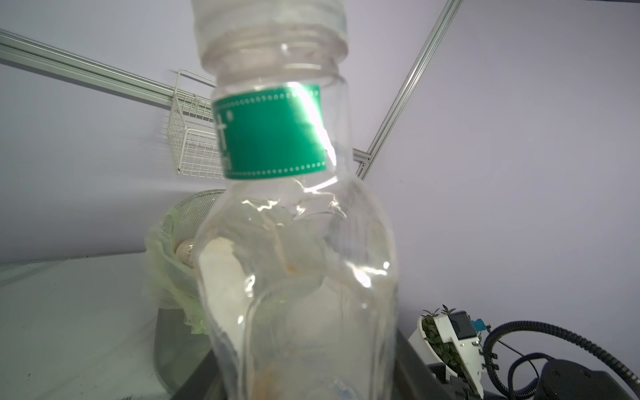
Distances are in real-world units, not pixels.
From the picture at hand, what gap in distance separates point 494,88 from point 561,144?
8.41 inches

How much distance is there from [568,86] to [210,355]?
2.798ft

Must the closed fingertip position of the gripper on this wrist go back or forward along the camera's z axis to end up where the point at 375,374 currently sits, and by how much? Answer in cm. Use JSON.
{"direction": "back", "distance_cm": 2.5}

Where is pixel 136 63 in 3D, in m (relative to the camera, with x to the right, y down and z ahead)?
(-0.314, -0.222, 0.399)

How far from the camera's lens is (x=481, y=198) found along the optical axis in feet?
2.164

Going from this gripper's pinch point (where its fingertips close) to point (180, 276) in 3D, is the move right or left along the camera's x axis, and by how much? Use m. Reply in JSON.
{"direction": "left", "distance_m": 0.151}

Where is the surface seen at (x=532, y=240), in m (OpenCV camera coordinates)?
(0.564, 0.104, 0.579)

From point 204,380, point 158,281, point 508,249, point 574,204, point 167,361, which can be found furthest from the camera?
point 508,249

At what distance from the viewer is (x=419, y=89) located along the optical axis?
2.622 ft

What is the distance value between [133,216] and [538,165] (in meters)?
1.019

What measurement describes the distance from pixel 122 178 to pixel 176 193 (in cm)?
11.3

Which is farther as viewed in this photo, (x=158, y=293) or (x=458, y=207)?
(x=458, y=207)

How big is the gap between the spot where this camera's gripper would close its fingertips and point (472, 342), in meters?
0.331

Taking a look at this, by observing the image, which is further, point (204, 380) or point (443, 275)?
point (443, 275)

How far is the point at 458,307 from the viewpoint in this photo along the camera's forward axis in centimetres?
69.2

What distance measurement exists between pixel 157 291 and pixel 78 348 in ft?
0.873

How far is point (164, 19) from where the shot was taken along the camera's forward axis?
1.272ft

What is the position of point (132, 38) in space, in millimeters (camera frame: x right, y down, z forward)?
(-306, -249, 380)

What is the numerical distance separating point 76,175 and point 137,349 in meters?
0.336

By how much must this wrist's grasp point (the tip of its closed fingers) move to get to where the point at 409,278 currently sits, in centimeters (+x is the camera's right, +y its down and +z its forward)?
(34.4, 22.1, 71.2)

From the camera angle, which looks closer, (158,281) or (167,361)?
(158,281)

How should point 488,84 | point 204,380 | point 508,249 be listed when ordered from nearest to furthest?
1. point 204,380
2. point 508,249
3. point 488,84

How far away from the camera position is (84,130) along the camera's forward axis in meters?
0.413

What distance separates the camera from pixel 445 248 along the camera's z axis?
2.377ft

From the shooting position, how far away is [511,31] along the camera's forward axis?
623 millimetres

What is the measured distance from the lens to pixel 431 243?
0.757 meters

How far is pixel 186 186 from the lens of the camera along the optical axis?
22.86 inches
